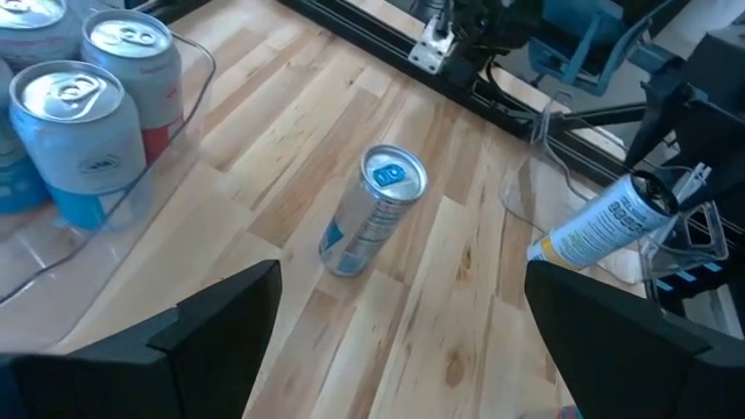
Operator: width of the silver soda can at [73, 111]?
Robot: Around 6.9 centimeters.
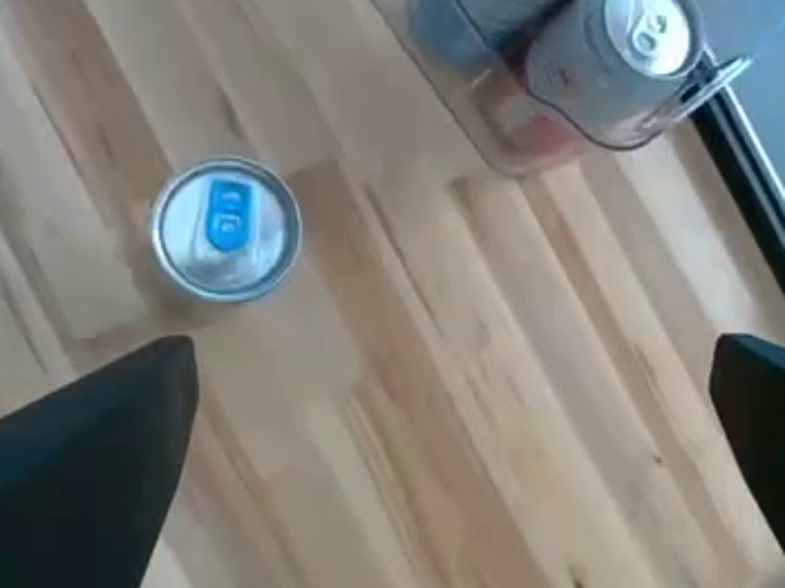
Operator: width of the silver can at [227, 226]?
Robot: Around 5.1 centimeters.
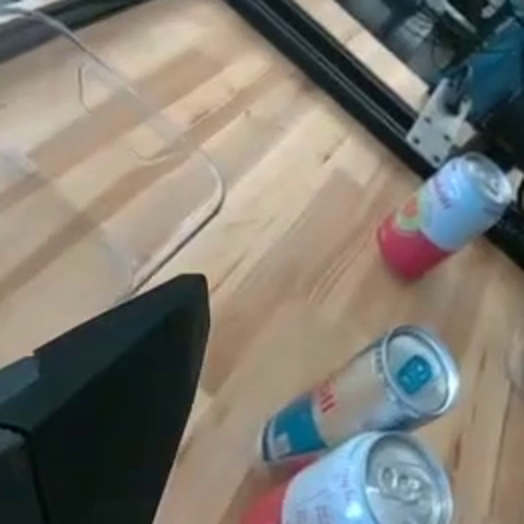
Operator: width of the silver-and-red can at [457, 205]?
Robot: Around 6.2 centimeters.
